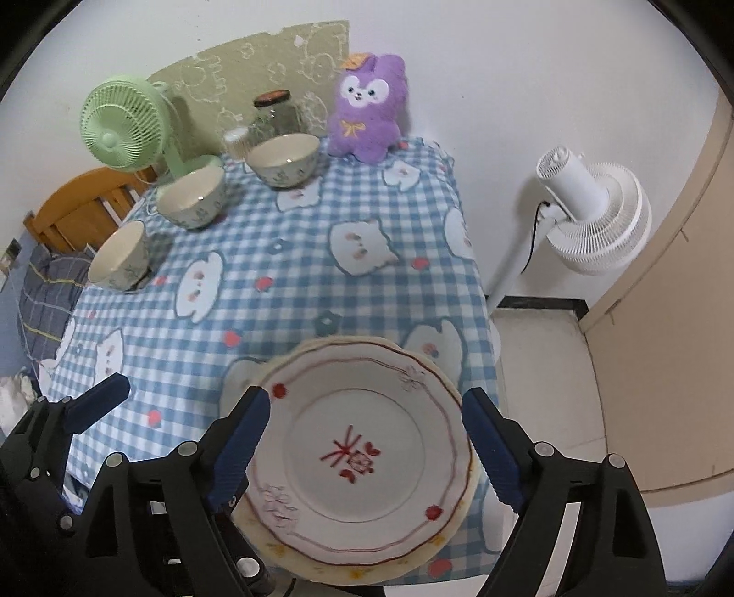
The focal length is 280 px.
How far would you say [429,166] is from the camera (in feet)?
1.487

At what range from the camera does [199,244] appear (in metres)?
0.379

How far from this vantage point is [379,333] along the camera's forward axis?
0.290 meters

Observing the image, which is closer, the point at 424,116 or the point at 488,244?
the point at 424,116

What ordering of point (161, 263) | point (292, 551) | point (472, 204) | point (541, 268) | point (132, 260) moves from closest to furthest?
point (292, 551) < point (132, 260) < point (161, 263) < point (472, 204) < point (541, 268)

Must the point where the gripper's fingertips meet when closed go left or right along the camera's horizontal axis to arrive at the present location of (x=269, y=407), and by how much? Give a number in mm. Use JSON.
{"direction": "left", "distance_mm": 42}

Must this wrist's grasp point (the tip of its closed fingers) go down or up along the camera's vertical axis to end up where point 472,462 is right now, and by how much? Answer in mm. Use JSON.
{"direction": "down", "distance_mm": 70}

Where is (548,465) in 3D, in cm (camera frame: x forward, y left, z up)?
(6.0, -5.3, -4.3)

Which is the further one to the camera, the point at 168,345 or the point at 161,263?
the point at 161,263

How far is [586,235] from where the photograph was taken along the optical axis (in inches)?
16.91

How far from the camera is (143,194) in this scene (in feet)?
1.632

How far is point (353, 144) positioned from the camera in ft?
1.433

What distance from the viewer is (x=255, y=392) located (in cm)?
10.3

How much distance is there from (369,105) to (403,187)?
163 mm

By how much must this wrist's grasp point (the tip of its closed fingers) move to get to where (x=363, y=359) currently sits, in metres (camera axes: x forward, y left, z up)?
(0.096, 0.003, 0.001)

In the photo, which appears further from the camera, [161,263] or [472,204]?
[472,204]

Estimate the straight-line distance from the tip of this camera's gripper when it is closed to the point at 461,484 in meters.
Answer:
0.115

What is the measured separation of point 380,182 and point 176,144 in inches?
17.40

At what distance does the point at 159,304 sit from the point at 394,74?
0.525m

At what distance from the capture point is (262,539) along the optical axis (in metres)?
0.153

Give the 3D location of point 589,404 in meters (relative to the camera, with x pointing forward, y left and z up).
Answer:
(0.876, -0.953, -0.379)

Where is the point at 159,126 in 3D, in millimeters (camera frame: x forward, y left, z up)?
(293, 340, 312)

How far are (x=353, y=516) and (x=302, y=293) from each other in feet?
0.785

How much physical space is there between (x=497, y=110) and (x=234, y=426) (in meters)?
0.677

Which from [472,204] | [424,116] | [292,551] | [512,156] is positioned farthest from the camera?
[472,204]

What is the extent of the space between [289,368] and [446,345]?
0.157 metres

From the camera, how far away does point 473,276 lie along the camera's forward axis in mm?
326
